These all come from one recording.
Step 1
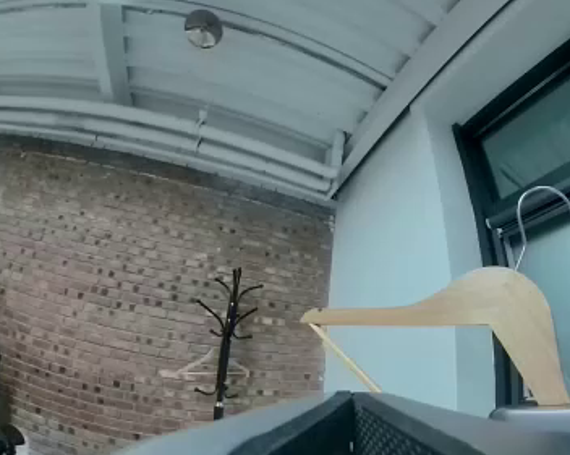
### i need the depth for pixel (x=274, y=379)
~1.38m

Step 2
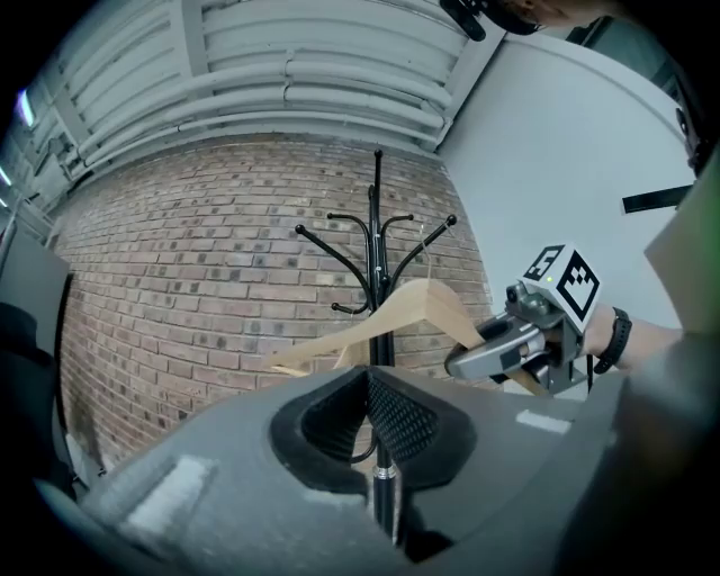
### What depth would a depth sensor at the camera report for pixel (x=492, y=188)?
~0.70m

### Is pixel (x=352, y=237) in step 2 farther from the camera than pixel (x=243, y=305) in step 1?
no

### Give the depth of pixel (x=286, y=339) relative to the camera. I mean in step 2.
~0.49m

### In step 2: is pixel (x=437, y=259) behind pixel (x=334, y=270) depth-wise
yes

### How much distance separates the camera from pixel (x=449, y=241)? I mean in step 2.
~0.78m

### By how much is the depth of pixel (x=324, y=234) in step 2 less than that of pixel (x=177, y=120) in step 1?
0.87m

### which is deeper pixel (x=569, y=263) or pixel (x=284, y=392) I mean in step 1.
pixel (x=284, y=392)

